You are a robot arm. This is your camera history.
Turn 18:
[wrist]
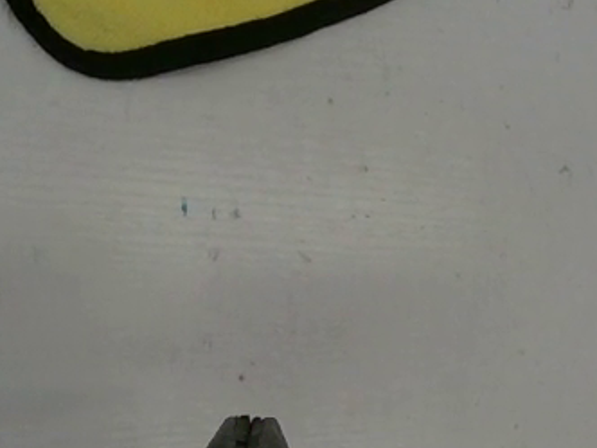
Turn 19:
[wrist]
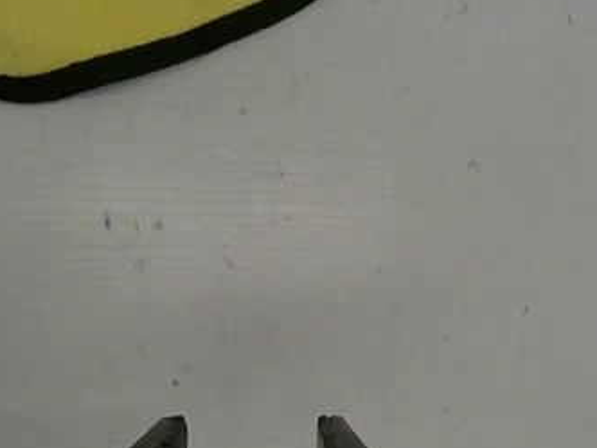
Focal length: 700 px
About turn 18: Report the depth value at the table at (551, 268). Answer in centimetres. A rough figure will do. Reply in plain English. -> That's 29 cm.
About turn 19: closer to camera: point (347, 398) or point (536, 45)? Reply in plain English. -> Should be point (347, 398).
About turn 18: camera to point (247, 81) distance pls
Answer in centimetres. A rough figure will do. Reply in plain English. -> Roughly 25 cm from the viewpoint.
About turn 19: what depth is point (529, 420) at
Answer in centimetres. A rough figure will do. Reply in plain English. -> I'd estimate 31 cm.
